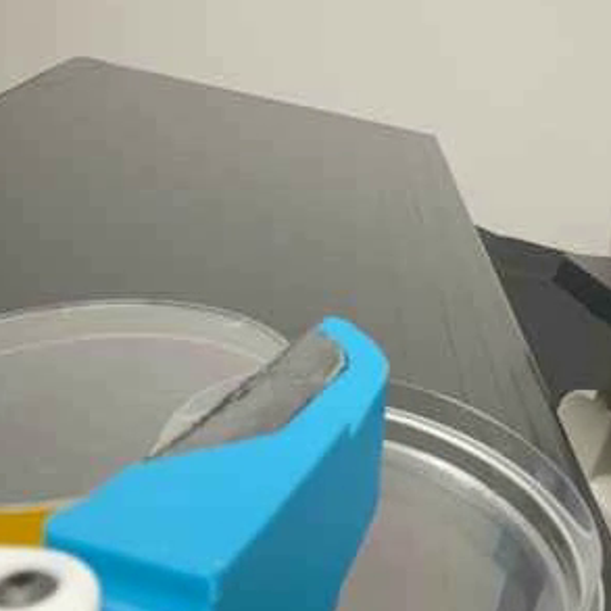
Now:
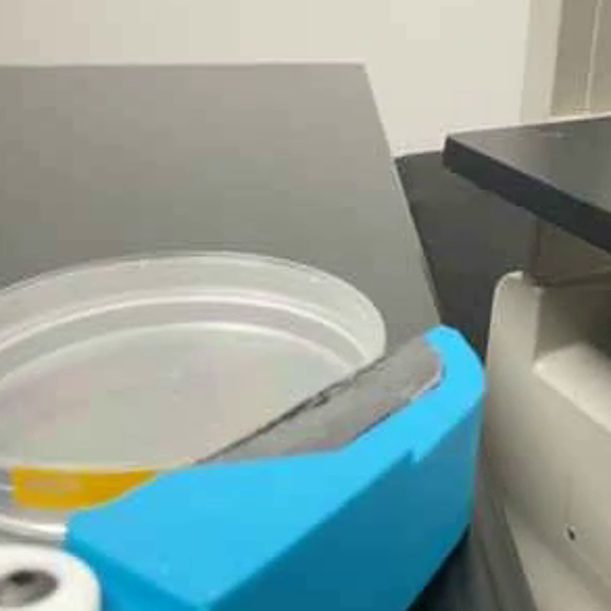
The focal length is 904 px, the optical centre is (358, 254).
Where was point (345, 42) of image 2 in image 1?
[398, 100]
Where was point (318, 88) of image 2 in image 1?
[402, 158]
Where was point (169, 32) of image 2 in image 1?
[233, 52]
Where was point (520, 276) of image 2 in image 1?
[593, 395]
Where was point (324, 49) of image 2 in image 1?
[376, 102]
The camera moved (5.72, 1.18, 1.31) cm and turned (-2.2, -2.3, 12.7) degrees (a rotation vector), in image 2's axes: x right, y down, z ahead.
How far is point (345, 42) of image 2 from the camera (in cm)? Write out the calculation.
Same point in image 1: (398, 100)
Lens distortion: small
Without the rotation = (398, 100) rotated by (2.2, 2.3, -12.7) degrees = (396, 55)
Parallax in x = 396 - 345 = 51 px
Pixels from centre = 396 - 358 = 38 px
Depth = (focal length · move right - pixels from centre · move ahead) / parallax = (904 · 5.72 - 38 · 1.31) / 51 = (5170.88 - 49.78) / 51 = 5121.1 / 51 = 100.4 cm
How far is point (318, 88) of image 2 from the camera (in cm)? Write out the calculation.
Same point in image 1: (402, 158)
Lens distortion: small
Without the rotation = (402, 158) rotated by (2.2, 2.3, -12.7) degrees = (412, 111)
Parallax in x = 412 - 318 = 94 px
Pixels from centre = 412 - 358 = 54 px
Depth = (focal length · move right - pixels from centre · move ahead) / parallax = (904 · 5.72 - 54 · 1.31) / 94 = (5170.88 - 70.74) / 94 = 5100.14 / 94 = 54.3 cm
